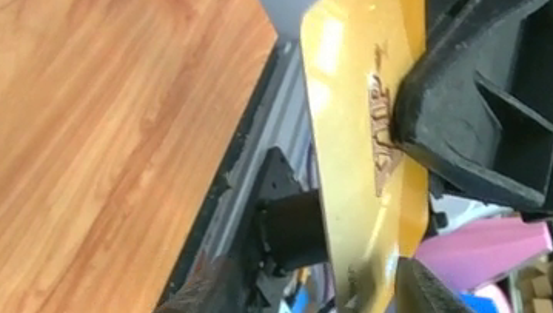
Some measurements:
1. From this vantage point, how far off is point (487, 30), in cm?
16.1 cm.
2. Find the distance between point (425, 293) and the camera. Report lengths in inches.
4.4 in from the camera.
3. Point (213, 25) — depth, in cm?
Around 61.0 cm.
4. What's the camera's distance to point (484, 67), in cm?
I'd say 16.7 cm.
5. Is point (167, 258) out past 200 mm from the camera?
Yes
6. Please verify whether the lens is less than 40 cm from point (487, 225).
No
